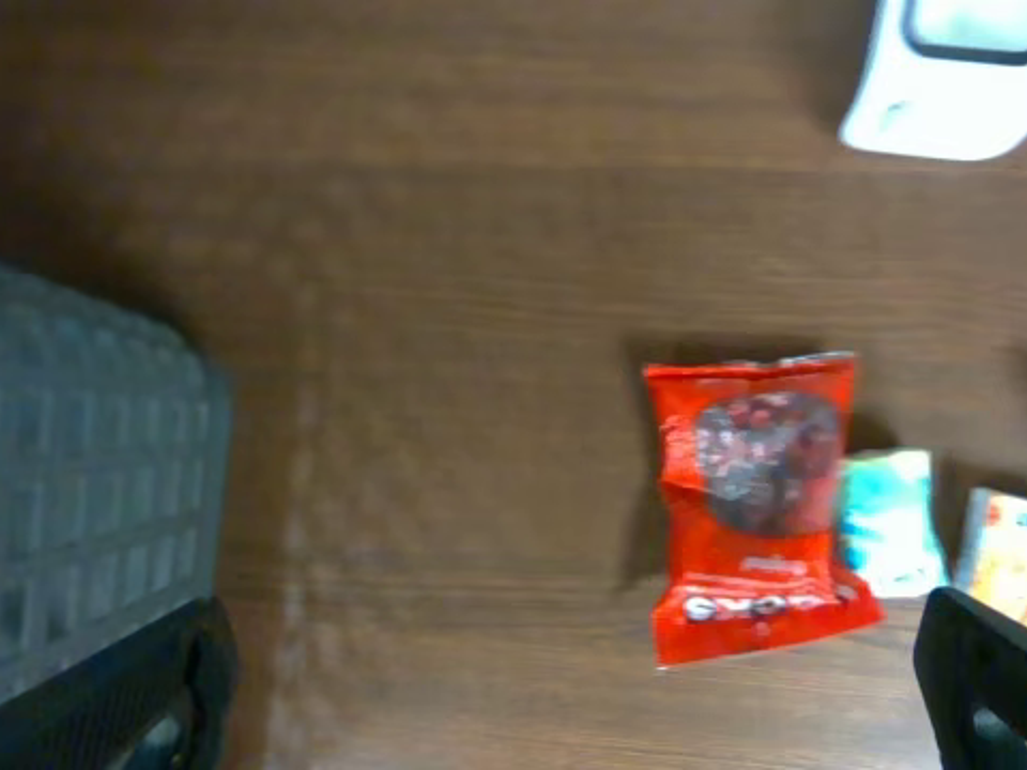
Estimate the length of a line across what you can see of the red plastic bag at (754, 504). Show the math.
Actual size ≈ 14.8 cm
Endpoints: (738, 365), (771, 647)
Size in the image = √((771 − 738)² + (647 − 365)²) = 284 px
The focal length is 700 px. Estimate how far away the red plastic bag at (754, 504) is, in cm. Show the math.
Depth = focal length × actual size / size in the image = 700 × 14.8 / 284 = 36.5 cm
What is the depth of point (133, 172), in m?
0.448
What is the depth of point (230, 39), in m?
0.447
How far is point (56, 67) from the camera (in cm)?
45.8
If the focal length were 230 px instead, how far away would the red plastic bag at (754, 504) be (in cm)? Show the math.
Depth = focal length × actual size / size in the image = 230 × 14.8 / 284 = 12.0 cm
